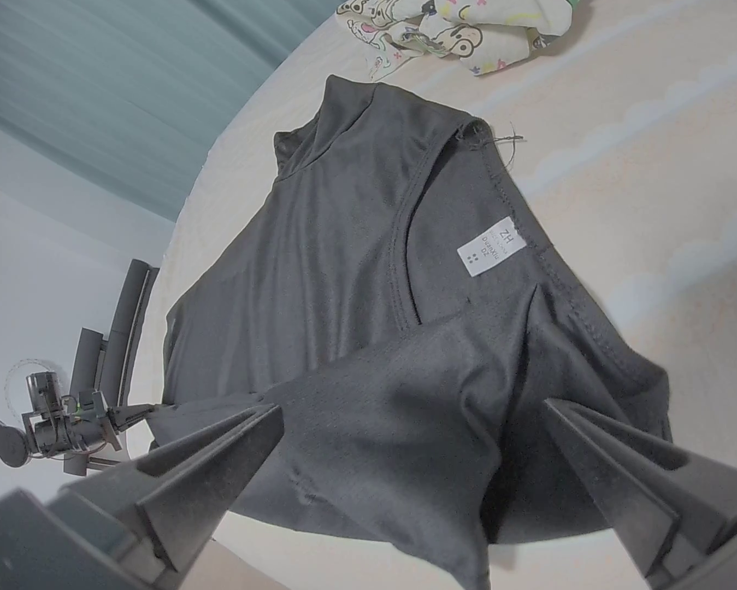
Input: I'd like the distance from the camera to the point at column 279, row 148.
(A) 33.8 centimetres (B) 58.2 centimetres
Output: A
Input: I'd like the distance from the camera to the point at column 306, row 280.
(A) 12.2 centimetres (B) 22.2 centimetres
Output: B
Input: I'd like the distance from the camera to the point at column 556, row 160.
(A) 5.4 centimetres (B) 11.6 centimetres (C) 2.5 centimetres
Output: B
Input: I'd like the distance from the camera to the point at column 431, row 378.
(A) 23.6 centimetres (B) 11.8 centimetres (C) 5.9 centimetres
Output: B
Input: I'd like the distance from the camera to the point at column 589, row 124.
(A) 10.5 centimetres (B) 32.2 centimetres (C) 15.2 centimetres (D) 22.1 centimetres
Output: A
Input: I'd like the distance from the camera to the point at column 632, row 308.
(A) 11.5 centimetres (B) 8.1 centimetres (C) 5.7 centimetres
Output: B
